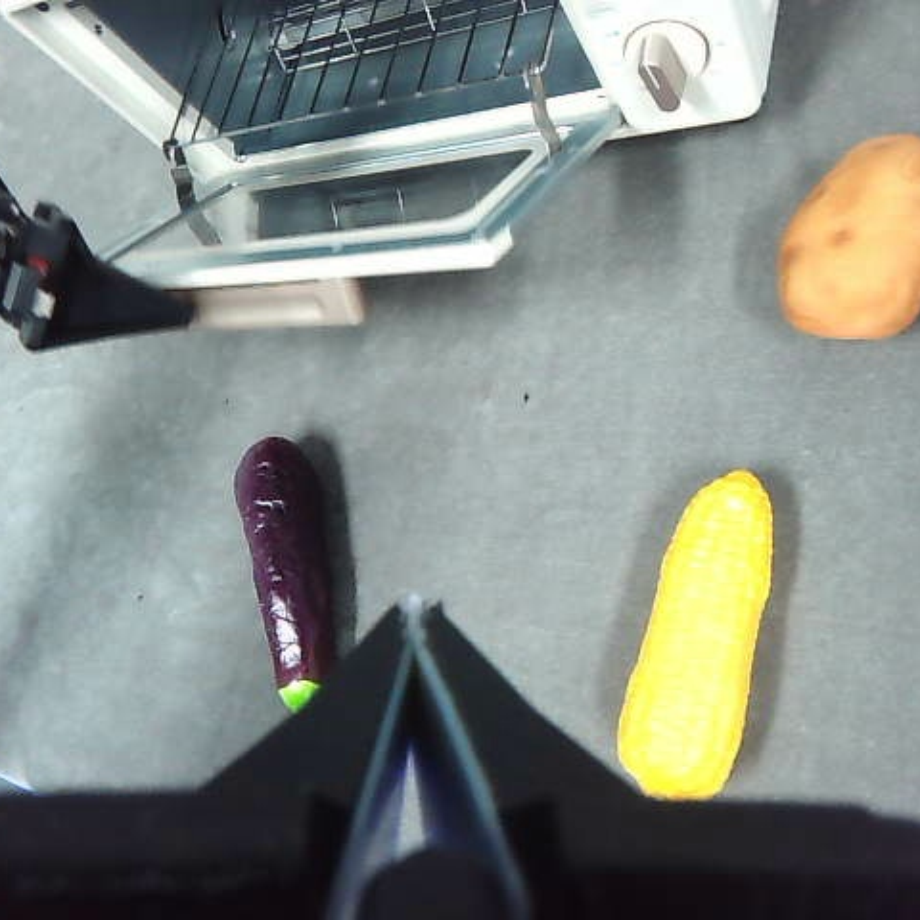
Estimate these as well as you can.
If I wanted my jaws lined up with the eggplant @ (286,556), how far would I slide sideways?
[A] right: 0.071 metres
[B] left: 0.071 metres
[B]
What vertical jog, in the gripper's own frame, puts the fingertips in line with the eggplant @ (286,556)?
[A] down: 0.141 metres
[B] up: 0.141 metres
[A]
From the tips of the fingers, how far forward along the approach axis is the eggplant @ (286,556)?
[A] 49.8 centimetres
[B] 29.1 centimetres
[B]
